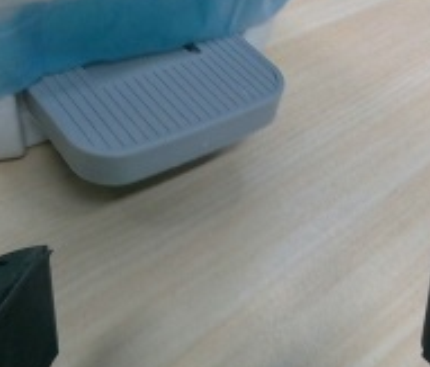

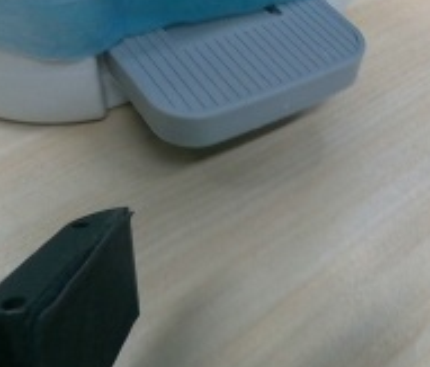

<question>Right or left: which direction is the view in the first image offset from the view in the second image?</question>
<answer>right</answer>
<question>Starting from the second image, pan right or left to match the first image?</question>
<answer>right</answer>
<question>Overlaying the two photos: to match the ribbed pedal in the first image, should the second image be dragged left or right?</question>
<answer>left</answer>
